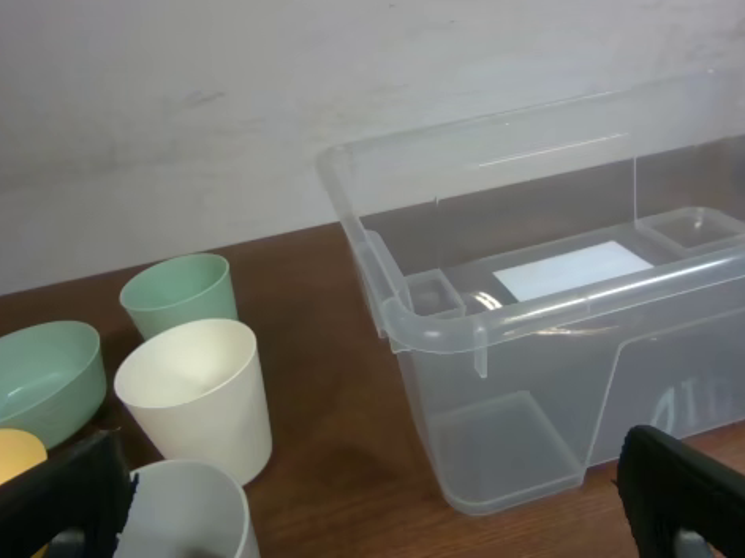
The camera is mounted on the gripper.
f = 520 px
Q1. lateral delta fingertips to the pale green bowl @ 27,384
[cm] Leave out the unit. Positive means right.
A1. -28.6

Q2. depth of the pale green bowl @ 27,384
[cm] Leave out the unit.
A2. 41.5

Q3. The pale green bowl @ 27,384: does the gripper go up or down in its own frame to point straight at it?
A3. down

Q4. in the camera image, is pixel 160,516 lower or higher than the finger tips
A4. Lower.

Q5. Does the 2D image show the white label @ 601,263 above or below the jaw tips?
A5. Above.

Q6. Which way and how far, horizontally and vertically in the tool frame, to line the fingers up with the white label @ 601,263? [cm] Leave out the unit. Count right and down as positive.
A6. 19.8, 11.9

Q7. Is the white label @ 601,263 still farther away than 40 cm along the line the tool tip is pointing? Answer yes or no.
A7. No.

